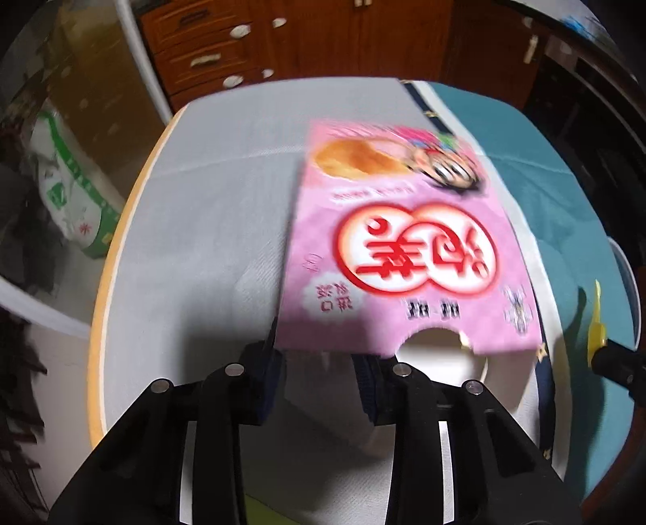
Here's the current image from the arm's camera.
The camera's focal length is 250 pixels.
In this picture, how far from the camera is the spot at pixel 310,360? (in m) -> It's roughly 0.13 m from the lens.
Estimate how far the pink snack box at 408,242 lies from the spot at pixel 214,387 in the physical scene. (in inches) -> Close to 4 in.
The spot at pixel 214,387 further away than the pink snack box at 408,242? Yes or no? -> No.
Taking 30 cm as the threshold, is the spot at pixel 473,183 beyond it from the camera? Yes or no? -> No.
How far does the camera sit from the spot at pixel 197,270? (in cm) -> The camera is 16 cm from the spot at pixel 197,270.
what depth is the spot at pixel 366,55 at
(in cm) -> It's roughly 75 cm from the lens.
